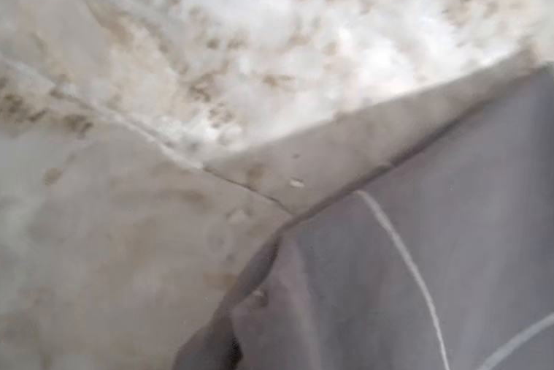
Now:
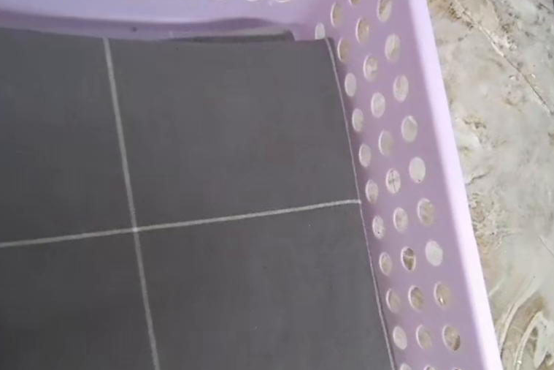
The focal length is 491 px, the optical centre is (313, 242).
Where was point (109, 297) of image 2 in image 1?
out of view
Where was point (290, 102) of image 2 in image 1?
out of view
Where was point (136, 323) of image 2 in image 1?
out of view
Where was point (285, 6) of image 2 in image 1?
out of view
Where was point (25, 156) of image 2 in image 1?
out of view
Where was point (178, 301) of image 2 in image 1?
out of view
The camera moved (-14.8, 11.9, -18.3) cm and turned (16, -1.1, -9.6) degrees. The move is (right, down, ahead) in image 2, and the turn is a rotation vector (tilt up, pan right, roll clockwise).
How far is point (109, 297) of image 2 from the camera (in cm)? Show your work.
Match in image 1: out of view, so can't triangulate
Estimated depth ≈ 14.9 cm
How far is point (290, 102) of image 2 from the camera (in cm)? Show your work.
Match in image 1: out of view, so can't triangulate
Estimated depth ≈ 18.7 cm
